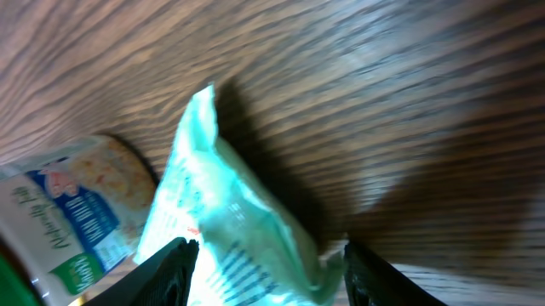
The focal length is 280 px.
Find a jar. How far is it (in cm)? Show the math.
Position in the image: (78, 188)
Edges: (47, 152), (109, 270)
Apparent size = sqrt((109 - 47)**2 + (270 - 152)**2) = 133 px
Real size ~ 5.9 cm
Depth = focal length * real size / apparent size = 280 * 5.9 / 133 = 12.4 cm
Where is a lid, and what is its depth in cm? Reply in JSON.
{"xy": [15, 293], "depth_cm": 9.3}
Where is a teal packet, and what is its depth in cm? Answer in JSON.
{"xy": [260, 268], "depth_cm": 8.7}
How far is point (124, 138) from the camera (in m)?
0.14
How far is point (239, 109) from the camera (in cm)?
9.7
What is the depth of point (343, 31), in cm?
7.0
